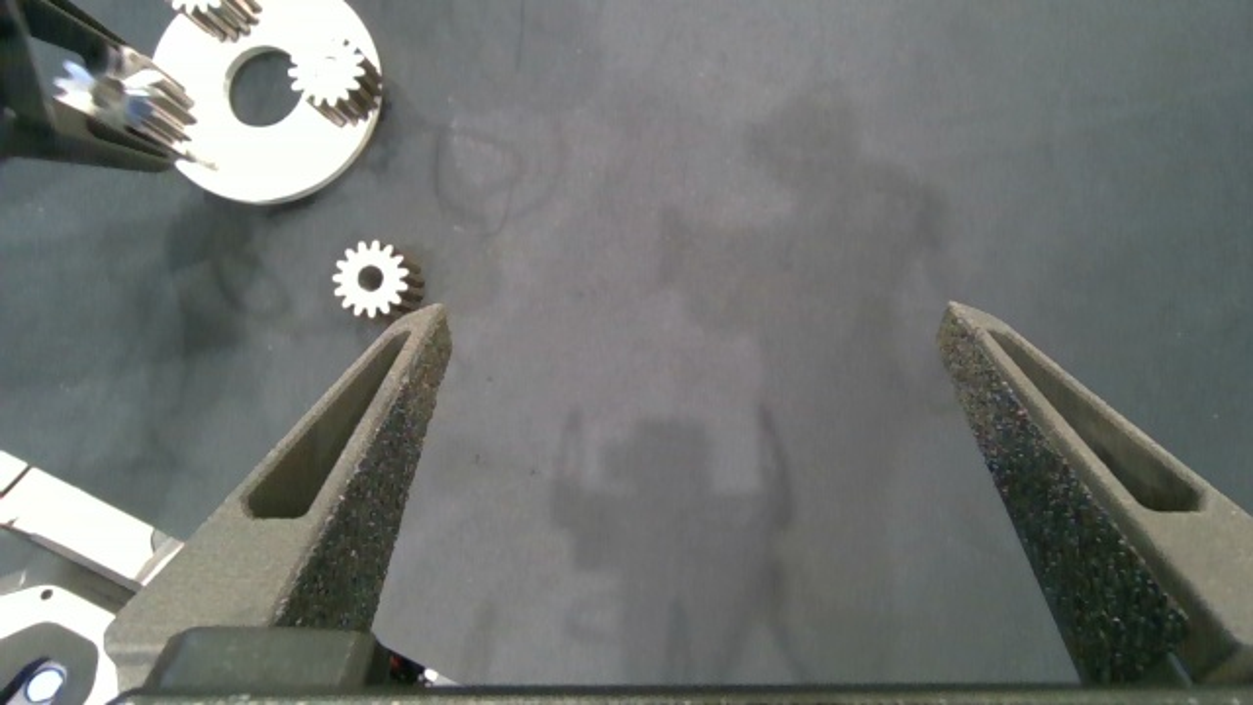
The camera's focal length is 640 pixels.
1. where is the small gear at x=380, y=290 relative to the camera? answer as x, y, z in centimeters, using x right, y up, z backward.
[-13.8, 3.4, -34.4]
